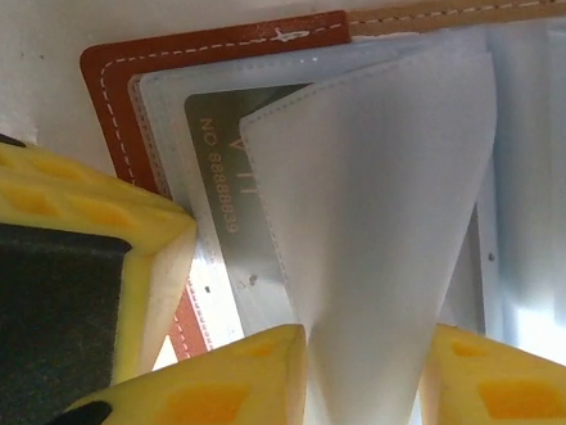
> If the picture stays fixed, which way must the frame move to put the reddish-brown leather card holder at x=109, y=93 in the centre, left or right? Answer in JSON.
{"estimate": "left"}
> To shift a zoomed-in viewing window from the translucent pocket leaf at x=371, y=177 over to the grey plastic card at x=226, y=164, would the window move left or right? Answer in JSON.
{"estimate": "left"}
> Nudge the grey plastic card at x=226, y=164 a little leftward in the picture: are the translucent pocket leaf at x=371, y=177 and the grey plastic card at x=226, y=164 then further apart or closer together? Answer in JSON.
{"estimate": "further apart"}
